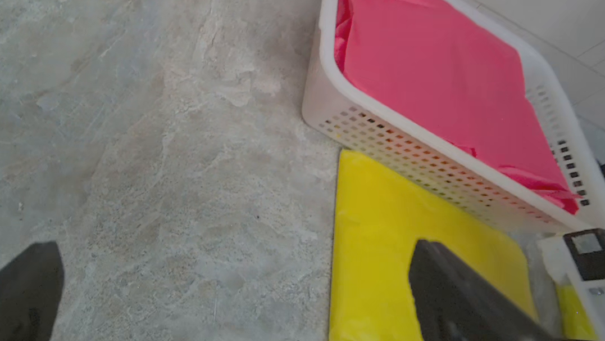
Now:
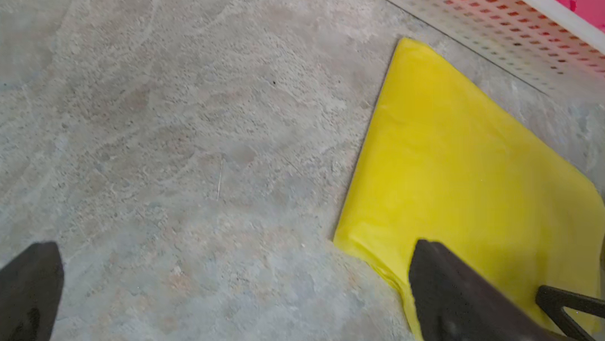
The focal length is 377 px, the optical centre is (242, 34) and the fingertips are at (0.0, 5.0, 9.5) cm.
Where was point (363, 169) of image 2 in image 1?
[338, 271]
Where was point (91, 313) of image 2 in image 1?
out of view
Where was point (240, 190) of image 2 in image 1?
[232, 314]
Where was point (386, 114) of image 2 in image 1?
[345, 218]
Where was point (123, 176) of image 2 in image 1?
[138, 301]
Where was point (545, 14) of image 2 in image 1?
[453, 158]
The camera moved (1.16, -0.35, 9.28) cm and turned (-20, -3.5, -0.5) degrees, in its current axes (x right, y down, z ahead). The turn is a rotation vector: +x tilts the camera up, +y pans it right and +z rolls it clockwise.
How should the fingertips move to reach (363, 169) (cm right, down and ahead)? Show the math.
In image 1: (338, 271)
Lens distortion: small, but non-square pixels can throw off triangulation
Estimated depth: about 26.6 cm
Right of the camera: about 8.6 cm
Down from the camera: about 8.9 cm
Offset = (right, down, depth) - fingertips = (8.6, 8.9, 26.6) - (0.0, 5.0, 9.5) = (8.6, 3.9, 17.1) cm
Between the fingers? no
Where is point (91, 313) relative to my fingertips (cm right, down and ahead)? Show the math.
In image 1: out of view, so can't triangulate
Estimated depth: about 18.9 cm
Right of the camera: about -7.6 cm
Down from the camera: about 13.1 cm
Offset = (right, down, depth) - fingertips = (-7.6, 13.1, 18.9) - (0.0, 5.0, 9.5) = (-7.6, 8.1, 9.4) cm
Between the fingers? no
